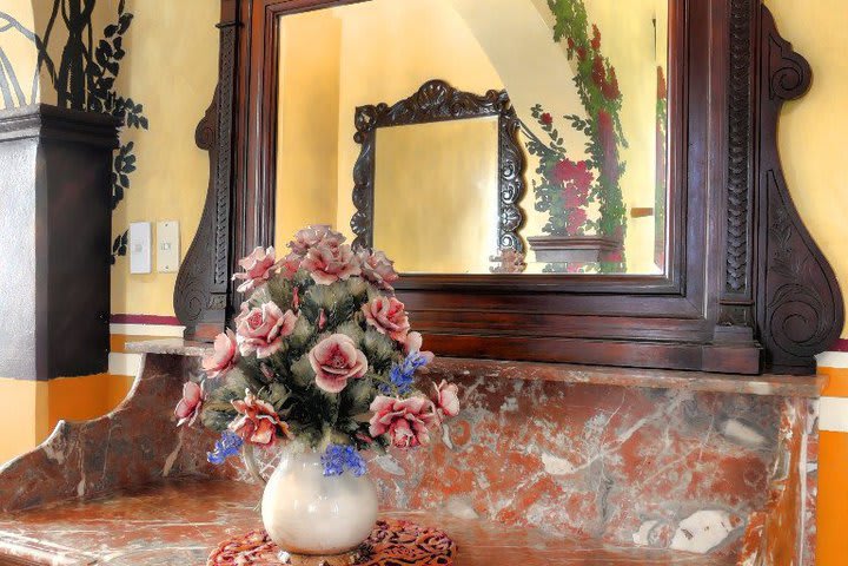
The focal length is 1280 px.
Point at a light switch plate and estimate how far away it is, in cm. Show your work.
Location: (167, 247)
Endpoints: (167, 221), (167, 272)
Apparent span = 272 - 221 = 51 px
True span: about 11.9 cm
Depth = focal length * true span / apparent span = 1280 * 11.9 / 51 = 298.7 cm
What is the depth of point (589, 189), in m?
2.328
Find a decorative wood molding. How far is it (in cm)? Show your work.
Location: (784, 232)
Endpoints: (763, 6), (802, 370)
Apparent span = sqrt((802 - 763)^2 + (370 - 6)^2) = 366 px
True span: about 62.8 cm
Depth = focal length * true span / apparent span = 1280 * 62.8 / 366 = 219.6 cm
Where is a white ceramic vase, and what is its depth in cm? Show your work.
Location: (317, 507)
Endpoints: (264, 493), (375, 522)
Apparent span = sqrt((375 - 264)^2 + (522 - 493)^2) = 115 px
True span: about 18.4 cm
Depth = focal length * true span / apparent span = 1280 * 18.4 / 115 = 204.8 cm
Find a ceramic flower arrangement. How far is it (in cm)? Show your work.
Location: (317, 359)
Endpoints: (204, 359), (430, 359)
Apparent span = 430 - 204 = 226 px
True span: about 36.1 cm
Depth = focal length * true span / apparent span = 1280 * 36.1 / 226 = 204.5 cm
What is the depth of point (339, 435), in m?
2.024
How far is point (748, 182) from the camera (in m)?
2.205
